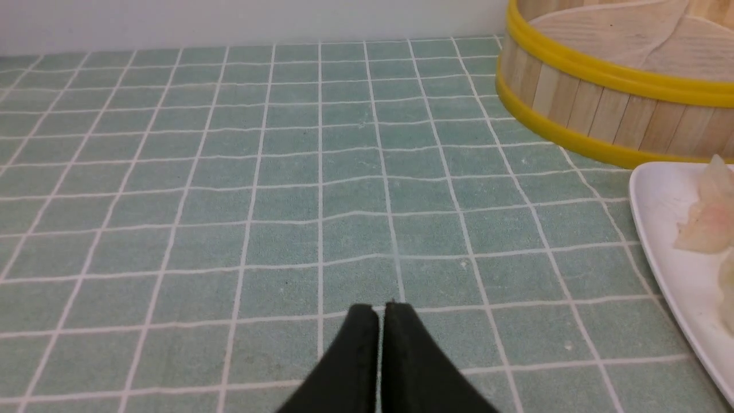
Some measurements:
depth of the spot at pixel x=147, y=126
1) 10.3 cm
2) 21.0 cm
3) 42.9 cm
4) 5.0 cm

3) 42.9 cm

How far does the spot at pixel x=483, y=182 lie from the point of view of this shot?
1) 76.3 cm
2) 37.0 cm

2) 37.0 cm

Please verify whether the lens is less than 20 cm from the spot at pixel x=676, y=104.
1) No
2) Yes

1) No

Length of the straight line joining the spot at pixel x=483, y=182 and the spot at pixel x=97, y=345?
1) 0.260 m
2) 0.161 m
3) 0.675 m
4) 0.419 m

1) 0.260 m

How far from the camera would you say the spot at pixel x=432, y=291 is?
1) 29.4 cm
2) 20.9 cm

1) 29.4 cm

